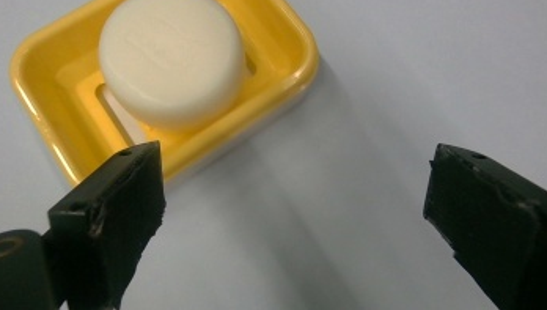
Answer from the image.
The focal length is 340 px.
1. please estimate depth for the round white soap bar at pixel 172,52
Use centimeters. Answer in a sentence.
From the lens, the round white soap bar at pixel 172,52 is about 14.5 cm away.
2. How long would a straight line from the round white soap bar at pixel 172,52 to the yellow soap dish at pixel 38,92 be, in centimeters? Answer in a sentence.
The distance of the round white soap bar at pixel 172,52 from the yellow soap dish at pixel 38,92 is about 6.9 cm.
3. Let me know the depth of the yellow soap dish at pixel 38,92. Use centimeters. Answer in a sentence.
The estimated depth of the yellow soap dish at pixel 38,92 from the camera is 15.5 cm.
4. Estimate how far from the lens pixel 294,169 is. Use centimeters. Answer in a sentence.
Pixel 294,169 sits 18.8 cm from the camera.
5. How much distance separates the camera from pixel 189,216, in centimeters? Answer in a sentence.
From where the picture was taken, pixel 189,216 is about 17.9 cm away.
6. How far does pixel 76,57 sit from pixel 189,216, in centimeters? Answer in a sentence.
Pixel 189,216 and pixel 76,57 sit about 10.1 cm from each other.
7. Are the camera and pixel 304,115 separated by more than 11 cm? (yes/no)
Yes.
